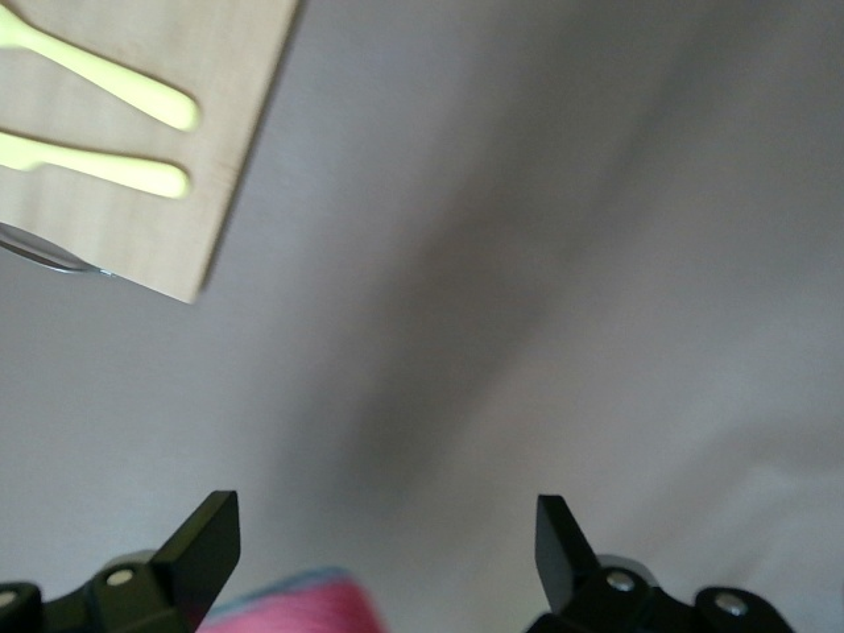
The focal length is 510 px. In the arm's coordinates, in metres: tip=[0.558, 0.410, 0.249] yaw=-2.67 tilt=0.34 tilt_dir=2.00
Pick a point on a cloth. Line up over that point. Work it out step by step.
Cloth: pixel (297, 609)
Going straight down, the gripper lands at: (410, 251)
Offset right in the picture ~ -0.038 m
Offset up in the picture ~ -0.058 m
Picture right, in the arm's axes = (cos(yaw), sin(yaw)) = (cos(-2.67), sin(-2.67)) = (-0.891, -0.454)
Picture up, in the arm's axes = (-sin(yaw), cos(yaw)) = (0.454, -0.891)
Move = offset right * picture right + offset up * picture up = -0.038 * (-0.891, -0.454) + (-0.058) * (0.454, -0.891) = (0.008, 0.069) m
Target = tip + move = (0.558, 0.410) + (0.008, 0.069) = (0.566, 0.479) m
Distance to move = sqrt(0.008**2 + 0.069**2) = 0.069 m
Lined up to begin with (within 0.02 m)? 0.069 >= 0.02, so no
